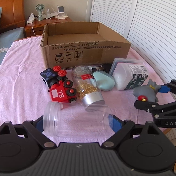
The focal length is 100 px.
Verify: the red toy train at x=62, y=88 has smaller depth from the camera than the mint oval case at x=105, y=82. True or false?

True.

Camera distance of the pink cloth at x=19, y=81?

8.7 inches.

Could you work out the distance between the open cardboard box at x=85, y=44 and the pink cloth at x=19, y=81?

7.7 inches.

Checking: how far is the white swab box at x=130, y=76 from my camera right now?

7.9 inches.

